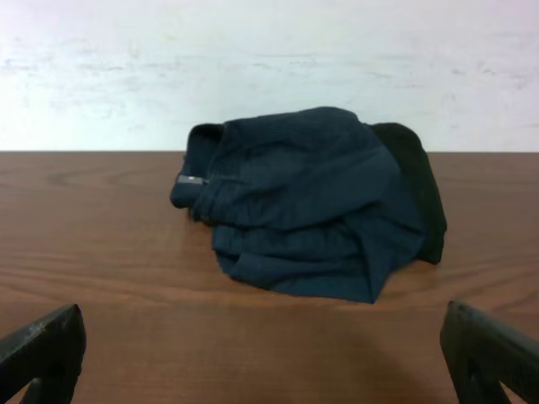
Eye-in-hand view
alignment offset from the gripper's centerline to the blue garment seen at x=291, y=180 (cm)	right 3.3; down 7.7
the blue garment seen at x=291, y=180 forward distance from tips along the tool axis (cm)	30.8
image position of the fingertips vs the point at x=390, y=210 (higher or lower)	lower
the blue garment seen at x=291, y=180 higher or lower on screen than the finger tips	higher
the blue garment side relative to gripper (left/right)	right
